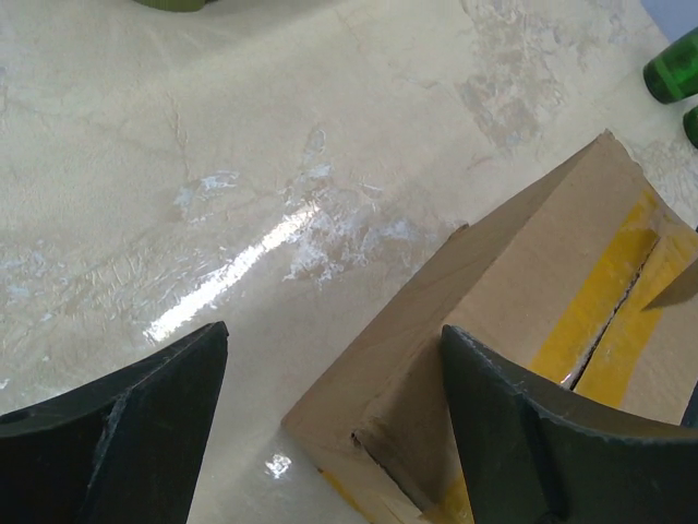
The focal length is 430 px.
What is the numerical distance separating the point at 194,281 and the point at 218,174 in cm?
7.2

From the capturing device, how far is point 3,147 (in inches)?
9.09

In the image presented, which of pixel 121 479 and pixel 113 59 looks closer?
pixel 121 479

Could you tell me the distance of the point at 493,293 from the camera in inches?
6.57

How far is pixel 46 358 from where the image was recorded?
0.216 m

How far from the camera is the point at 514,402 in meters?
0.084

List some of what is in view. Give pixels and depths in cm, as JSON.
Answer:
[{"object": "green bottle", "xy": [674, 68], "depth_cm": 49.7}]

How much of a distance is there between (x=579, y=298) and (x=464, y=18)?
0.344 metres

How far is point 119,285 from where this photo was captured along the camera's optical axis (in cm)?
23.7

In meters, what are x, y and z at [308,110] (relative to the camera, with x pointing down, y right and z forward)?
(-0.115, -0.036, 0.315)

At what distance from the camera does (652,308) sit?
0.646 ft

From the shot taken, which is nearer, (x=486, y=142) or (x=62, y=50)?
(x=62, y=50)

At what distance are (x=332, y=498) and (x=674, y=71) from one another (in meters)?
0.591

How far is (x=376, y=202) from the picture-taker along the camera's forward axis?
319 millimetres

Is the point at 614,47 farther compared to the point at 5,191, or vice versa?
the point at 614,47

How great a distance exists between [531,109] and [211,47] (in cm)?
30.2

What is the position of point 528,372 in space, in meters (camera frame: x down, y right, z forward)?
(0.025, 0.041, 0.100)

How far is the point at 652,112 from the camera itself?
1.668 feet
